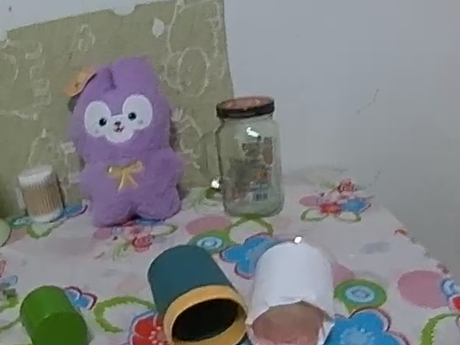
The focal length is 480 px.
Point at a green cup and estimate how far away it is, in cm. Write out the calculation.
Pixel: (53, 324)
Opposite edges: (26, 333), (81, 313)
Span in pixels = √((81 - 26)² + (333 - 313)²) = 59 px
Actual span ≈ 4.8 cm
Distance from the camera = focal length × actual span / span in pixels = 480 × 4.8 / 59 = 39.1 cm
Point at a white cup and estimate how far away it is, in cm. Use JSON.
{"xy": [290, 297], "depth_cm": 32.4}
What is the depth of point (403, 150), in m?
0.71
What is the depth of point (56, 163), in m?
0.69
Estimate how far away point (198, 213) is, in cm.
62.5
